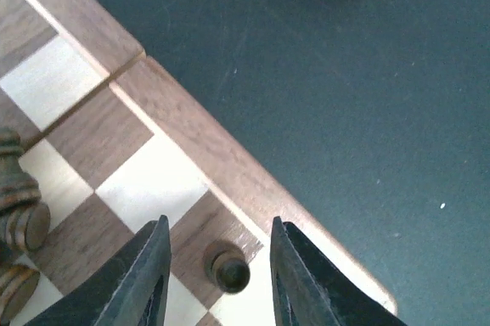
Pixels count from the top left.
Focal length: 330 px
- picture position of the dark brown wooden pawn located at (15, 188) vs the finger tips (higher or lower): higher
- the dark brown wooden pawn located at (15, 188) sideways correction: left 3in
